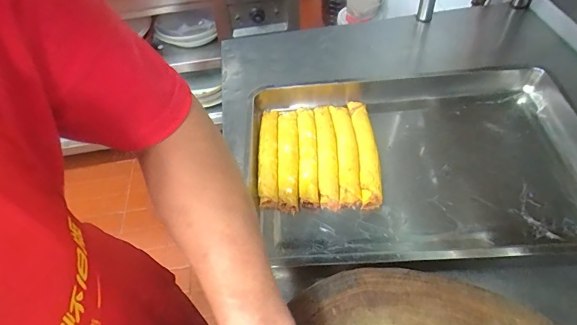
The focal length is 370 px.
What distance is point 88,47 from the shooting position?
270mm

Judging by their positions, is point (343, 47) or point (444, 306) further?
point (343, 47)

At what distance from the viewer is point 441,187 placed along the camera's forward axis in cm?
70.7

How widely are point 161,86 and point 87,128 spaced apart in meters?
0.069

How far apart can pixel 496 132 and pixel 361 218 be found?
1.143ft

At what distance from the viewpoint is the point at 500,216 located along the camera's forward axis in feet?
2.020

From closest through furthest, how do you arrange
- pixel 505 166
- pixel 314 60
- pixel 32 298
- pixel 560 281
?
pixel 32 298
pixel 560 281
pixel 505 166
pixel 314 60

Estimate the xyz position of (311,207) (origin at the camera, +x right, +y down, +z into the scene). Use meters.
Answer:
(0.039, 0.076, 0.626)

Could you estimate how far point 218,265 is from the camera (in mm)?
319

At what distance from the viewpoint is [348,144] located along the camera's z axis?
68.0 cm

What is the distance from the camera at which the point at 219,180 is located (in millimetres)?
343

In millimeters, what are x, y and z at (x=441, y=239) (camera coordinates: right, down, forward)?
(240, 121, 586)

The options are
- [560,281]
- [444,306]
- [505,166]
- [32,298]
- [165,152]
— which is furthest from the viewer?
[505,166]

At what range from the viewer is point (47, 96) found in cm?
25.9

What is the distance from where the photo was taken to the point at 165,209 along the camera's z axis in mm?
337

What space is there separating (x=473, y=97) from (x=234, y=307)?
0.706m

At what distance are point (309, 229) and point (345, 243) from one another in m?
0.061

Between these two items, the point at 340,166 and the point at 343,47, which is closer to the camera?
the point at 340,166

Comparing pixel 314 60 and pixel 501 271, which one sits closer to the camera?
pixel 501 271

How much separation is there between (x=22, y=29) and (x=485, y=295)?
1.626 feet

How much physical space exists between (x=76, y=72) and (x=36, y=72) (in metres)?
0.027

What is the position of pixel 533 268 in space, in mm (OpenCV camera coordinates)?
(378, 163, 574)

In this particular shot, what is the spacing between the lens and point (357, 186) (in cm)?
62.5
